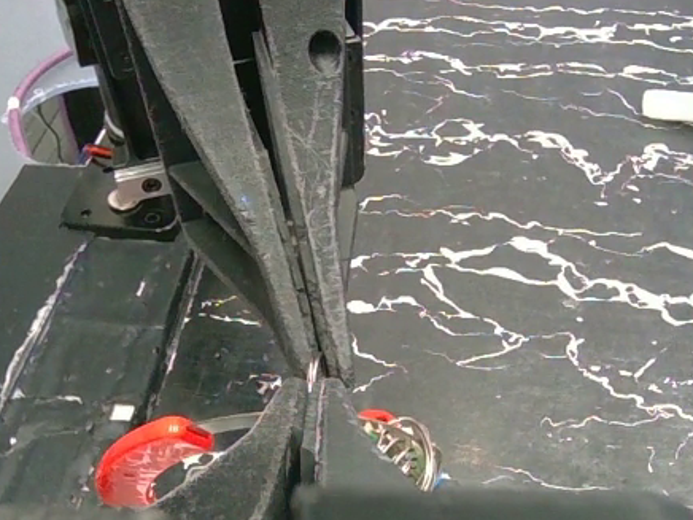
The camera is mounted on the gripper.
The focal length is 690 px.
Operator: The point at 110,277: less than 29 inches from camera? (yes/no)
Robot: Yes.
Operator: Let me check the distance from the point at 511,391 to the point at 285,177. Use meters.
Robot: 0.212 meters.
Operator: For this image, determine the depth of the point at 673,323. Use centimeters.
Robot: 36.4 centimeters.
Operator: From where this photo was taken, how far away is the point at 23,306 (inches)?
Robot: 14.3 inches.
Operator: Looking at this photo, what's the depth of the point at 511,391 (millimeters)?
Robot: 333 millimeters.
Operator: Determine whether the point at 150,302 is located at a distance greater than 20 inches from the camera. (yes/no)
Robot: No.
